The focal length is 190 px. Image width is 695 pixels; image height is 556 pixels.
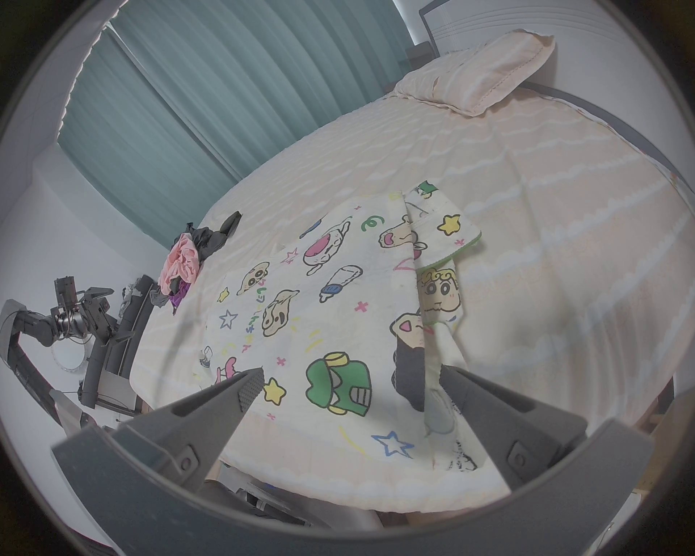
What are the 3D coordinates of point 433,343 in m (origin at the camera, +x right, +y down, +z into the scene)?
(0.059, 0.044, 0.118)

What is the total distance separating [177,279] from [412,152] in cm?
73.7

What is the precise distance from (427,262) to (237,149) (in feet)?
5.83

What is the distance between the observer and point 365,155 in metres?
0.37

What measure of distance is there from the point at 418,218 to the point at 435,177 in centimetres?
11.4

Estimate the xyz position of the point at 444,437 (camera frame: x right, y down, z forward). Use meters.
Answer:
(0.062, 0.102, 0.089)

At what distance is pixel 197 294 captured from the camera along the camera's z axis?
41.6 cm

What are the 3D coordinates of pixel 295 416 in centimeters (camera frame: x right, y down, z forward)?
(-3.7, 9.6, 11.1)

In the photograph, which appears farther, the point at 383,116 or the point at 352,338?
the point at 383,116

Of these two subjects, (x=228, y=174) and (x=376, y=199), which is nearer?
(x=376, y=199)

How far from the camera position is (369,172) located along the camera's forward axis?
310mm

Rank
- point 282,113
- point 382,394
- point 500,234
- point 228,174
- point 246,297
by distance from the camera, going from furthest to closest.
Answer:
point 228,174, point 282,113, point 246,297, point 500,234, point 382,394

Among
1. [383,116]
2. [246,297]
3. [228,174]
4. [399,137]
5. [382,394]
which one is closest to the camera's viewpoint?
[382,394]

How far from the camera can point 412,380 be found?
92 millimetres

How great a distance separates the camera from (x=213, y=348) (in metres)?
0.17

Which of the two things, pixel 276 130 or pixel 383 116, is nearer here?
pixel 383 116

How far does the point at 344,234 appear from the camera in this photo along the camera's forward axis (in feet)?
0.59

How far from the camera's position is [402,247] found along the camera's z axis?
150mm

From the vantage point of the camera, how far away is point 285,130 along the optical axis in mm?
1162

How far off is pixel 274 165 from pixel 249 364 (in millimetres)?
996

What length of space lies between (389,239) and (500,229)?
0.11 meters

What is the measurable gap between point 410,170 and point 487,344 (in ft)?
0.86

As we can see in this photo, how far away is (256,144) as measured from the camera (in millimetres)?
1209
